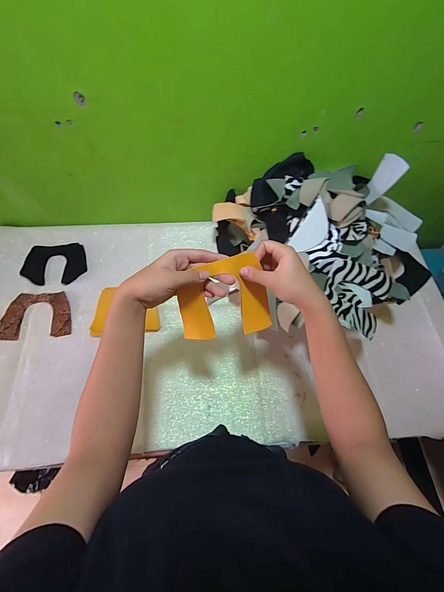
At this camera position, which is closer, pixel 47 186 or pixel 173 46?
pixel 173 46

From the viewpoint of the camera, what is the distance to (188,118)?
0.570m

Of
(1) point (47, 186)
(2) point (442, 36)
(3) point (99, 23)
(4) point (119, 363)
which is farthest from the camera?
(1) point (47, 186)

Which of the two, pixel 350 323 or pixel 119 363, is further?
pixel 350 323

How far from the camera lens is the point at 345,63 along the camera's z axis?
20.10 inches

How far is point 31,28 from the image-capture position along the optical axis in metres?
0.439

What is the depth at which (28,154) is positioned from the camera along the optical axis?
622 millimetres

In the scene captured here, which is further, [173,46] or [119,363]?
[173,46]

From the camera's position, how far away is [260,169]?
686 millimetres

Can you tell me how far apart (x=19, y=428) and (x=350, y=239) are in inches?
31.09

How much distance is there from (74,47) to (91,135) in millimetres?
153

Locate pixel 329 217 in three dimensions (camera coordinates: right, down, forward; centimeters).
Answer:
(22.3, -16.3, 57.6)

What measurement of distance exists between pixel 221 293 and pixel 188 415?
342mm

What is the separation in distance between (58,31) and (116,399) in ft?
1.894

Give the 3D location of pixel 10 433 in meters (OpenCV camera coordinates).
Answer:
(-0.438, 0.284, 0.576)

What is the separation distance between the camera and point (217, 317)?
703 mm

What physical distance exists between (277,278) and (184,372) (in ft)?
1.223

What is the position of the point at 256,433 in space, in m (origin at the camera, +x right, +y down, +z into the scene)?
(0.071, 0.289, 0.584)

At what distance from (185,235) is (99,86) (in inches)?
15.41

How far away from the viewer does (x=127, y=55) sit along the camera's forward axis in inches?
18.87

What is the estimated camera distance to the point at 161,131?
596 millimetres

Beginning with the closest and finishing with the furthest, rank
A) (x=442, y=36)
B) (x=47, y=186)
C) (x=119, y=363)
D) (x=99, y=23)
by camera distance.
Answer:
(x=119, y=363)
(x=99, y=23)
(x=442, y=36)
(x=47, y=186)

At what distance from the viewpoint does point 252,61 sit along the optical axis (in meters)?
0.499
